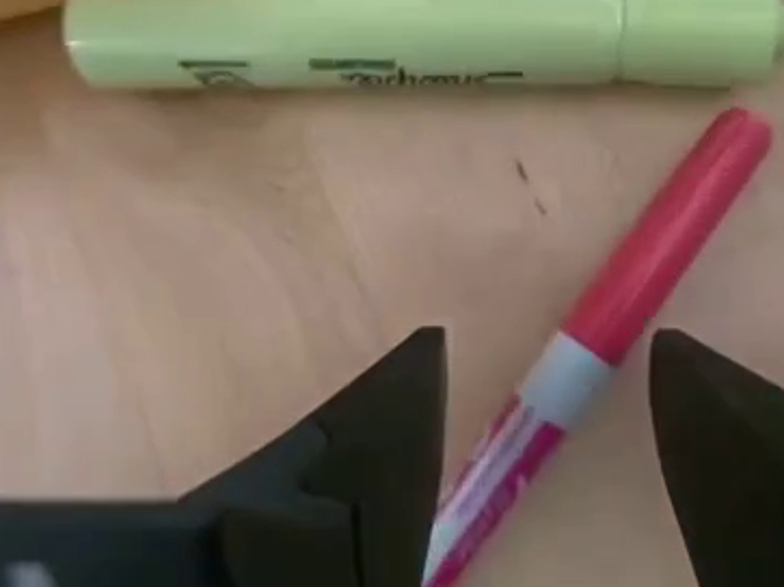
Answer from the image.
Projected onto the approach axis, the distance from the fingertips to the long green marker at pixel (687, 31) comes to 0.8 inches.
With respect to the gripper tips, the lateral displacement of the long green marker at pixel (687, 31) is 0.8 inches right.
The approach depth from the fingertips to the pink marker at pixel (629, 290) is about 0.4 inches.
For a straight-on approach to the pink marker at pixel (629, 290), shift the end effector 0.5 inches right and 0.4 inches up.
